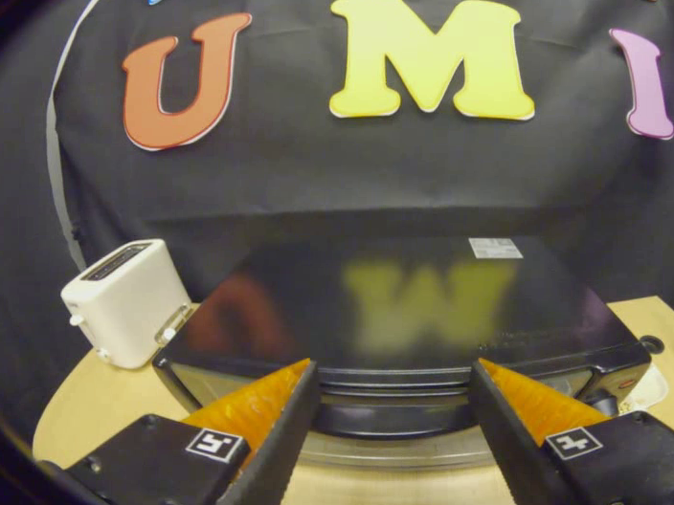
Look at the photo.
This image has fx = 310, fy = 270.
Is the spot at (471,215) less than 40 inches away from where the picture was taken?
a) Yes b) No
a) Yes
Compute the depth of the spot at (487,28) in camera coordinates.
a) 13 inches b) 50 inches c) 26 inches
a) 13 inches
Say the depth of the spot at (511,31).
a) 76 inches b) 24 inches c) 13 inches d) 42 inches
c) 13 inches
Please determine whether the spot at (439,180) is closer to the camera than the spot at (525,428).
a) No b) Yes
a) No
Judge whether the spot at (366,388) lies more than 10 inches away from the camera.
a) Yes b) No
b) No
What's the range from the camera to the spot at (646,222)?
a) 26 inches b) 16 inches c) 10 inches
b) 16 inches
